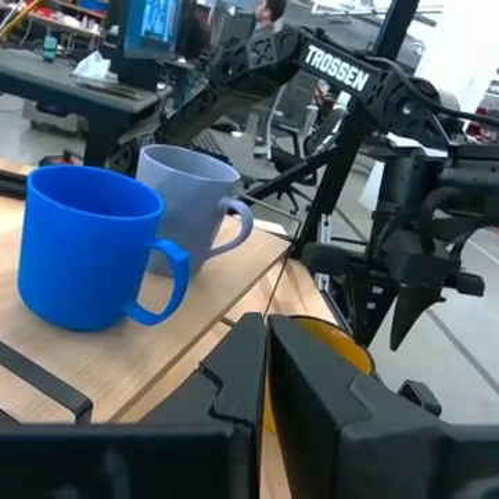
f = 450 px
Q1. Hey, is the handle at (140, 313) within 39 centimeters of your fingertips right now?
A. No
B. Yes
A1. B.

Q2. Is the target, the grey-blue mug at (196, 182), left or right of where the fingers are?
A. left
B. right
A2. A.

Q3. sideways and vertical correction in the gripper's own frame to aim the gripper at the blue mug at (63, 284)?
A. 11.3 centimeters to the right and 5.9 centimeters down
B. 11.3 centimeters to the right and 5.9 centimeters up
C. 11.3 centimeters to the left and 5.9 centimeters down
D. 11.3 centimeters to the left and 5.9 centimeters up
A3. C.

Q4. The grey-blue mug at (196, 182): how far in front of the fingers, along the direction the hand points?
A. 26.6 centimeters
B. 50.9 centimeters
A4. A.

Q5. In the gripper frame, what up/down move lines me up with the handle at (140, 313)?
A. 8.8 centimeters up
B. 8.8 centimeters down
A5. B.

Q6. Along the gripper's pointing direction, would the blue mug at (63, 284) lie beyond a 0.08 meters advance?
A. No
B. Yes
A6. B.

